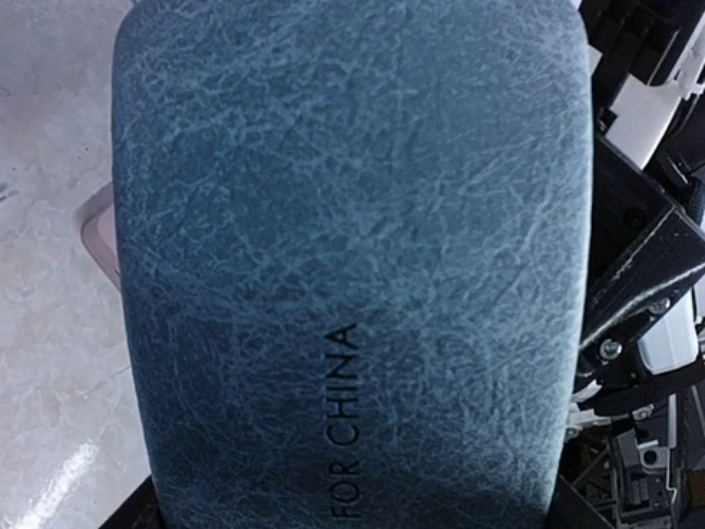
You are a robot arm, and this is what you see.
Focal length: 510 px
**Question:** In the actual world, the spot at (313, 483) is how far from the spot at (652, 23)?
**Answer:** About 141mm.

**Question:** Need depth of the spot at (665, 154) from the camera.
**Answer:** About 189mm.

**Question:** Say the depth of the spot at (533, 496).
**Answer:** About 68mm.

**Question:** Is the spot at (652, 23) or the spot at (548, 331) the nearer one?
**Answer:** The spot at (548, 331).

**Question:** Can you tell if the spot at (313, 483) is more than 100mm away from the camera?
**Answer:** No.

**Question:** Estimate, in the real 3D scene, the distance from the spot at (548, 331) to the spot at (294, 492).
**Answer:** About 41mm.

